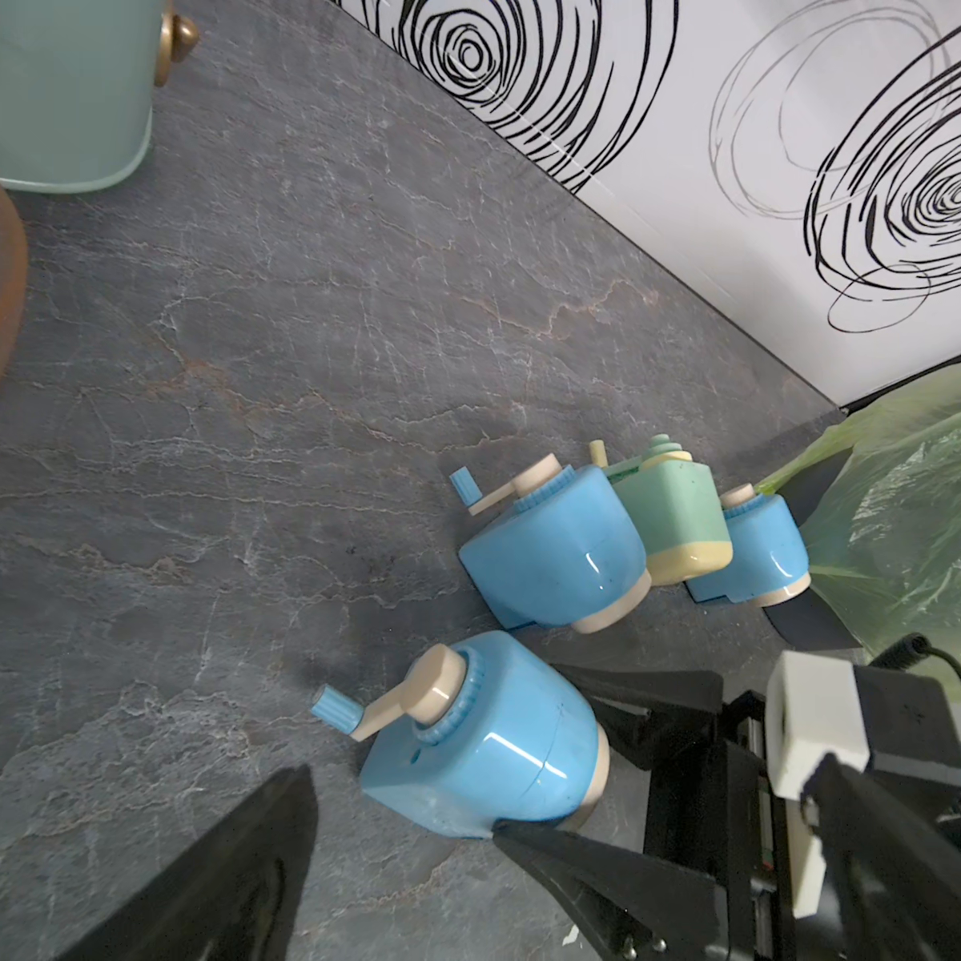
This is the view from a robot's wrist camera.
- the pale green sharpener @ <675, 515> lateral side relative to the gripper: right
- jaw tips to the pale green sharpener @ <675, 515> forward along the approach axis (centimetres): 21.2
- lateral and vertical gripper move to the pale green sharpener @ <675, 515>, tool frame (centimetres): right 6.7, down 6.9
